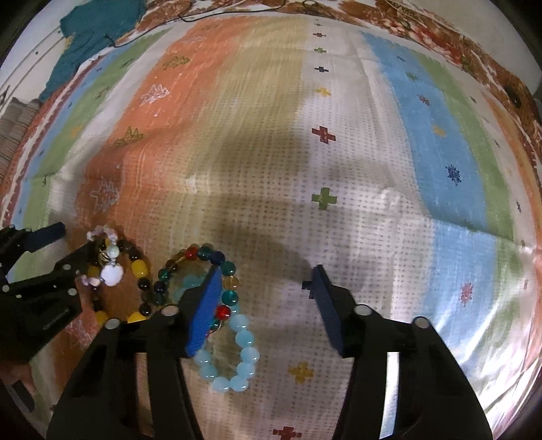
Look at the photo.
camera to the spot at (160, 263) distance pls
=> 12.9 centimeters
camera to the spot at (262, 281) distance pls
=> 12.3 centimeters
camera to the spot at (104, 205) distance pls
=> 14.3 centimeters
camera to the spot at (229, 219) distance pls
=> 13.5 centimeters
